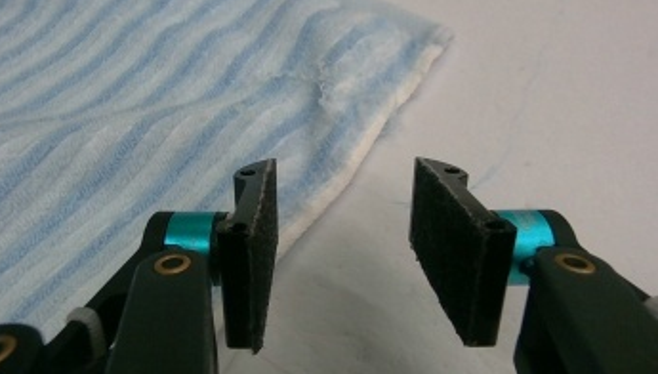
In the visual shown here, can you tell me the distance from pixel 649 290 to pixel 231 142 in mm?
136

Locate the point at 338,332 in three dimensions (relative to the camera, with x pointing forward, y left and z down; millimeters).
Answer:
(116, -2, 41)

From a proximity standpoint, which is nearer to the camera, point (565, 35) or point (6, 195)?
point (6, 195)

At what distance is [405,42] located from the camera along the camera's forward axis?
17.4 centimetres

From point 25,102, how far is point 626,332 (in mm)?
200

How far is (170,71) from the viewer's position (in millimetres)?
168

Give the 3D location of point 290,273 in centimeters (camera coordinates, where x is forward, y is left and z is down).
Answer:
(12.5, 1.2, 2.6)

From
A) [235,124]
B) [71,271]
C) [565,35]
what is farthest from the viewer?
[565,35]

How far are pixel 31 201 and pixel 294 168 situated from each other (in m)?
0.092

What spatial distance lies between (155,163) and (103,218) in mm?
26

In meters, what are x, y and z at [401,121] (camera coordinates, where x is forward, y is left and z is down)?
(0.154, -0.026, -0.024)

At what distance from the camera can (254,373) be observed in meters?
0.111

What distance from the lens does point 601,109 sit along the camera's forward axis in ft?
0.511

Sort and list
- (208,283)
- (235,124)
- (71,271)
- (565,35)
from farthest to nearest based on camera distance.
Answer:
1. (565,35)
2. (235,124)
3. (71,271)
4. (208,283)

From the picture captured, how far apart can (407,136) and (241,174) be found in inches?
3.00

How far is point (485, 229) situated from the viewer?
7.0 centimetres

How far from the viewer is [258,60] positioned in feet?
0.559

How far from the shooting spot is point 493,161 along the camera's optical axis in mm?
145

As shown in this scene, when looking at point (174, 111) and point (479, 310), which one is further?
point (174, 111)

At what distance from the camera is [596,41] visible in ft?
0.570

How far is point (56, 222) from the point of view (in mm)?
132

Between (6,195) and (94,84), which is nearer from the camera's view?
(6,195)
